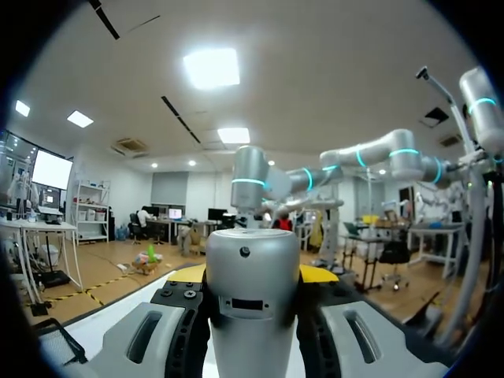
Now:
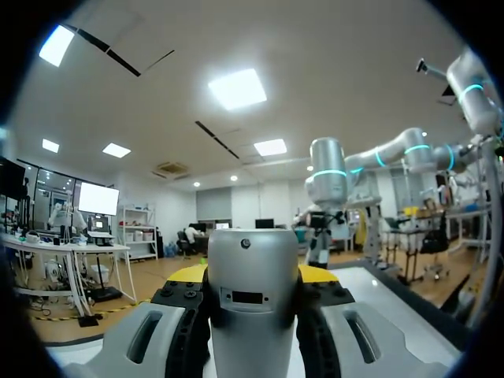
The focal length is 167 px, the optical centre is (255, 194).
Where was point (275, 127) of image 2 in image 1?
[243, 114]
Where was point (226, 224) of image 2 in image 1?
[179, 211]
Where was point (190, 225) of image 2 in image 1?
[143, 208]
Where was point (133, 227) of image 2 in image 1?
[86, 205]
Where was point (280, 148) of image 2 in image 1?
[244, 138]
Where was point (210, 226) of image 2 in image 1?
[163, 211]
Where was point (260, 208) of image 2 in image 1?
[215, 197]
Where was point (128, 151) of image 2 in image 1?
[91, 121]
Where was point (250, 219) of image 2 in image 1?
[204, 207]
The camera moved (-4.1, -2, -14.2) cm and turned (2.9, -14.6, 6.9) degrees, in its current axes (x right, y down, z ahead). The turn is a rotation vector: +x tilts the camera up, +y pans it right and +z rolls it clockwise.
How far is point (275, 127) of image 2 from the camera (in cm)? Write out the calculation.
Same point in image 1: (243, 114)
Lens distortion: too large to triangulate
Depth ~ 277.9 cm
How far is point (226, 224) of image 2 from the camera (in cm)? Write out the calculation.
Same point in image 1: (179, 211)
Lens distortion: too large to triangulate
Depth ~ 530.3 cm
